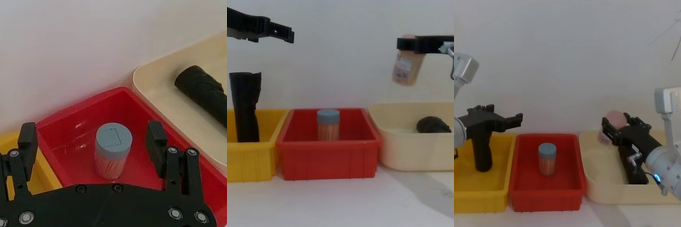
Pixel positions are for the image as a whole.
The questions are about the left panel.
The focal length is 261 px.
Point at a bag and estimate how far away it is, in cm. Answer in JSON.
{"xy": [216, 100], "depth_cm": 48.1}
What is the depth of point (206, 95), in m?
0.493
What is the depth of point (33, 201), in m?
0.107
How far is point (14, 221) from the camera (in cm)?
9.9
